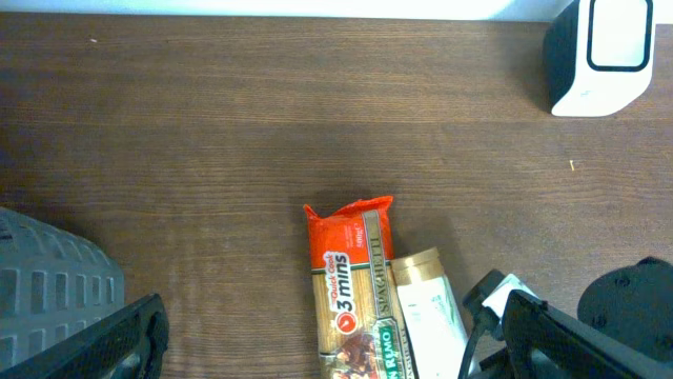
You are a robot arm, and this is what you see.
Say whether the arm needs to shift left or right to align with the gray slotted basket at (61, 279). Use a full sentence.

The gray slotted basket at (61, 279) is positioned to the gripper's left.

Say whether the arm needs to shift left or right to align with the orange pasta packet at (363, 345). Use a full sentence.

The orange pasta packet at (363, 345) is positioned to the gripper's right.

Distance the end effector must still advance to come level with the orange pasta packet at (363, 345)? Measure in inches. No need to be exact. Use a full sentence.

Measured along the approach axis, the fingertips are short of the orange pasta packet at (363, 345) by 6 in.

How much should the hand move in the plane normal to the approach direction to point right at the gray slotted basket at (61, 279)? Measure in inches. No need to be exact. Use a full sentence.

To line the gripper up with the gray slotted basket at (61, 279) in its own frame, it should move 7 in left and 3 in down.

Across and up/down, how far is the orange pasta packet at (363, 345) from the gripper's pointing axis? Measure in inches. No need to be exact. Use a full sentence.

To line the gripper up with the orange pasta packet at (363, 345) in its own frame, it should move 1 in right and 8 in down.

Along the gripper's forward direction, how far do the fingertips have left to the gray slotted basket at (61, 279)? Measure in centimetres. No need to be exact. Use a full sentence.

Along where the gripper points, the separation between its tips and the gray slotted basket at (61, 279) is 11 cm.

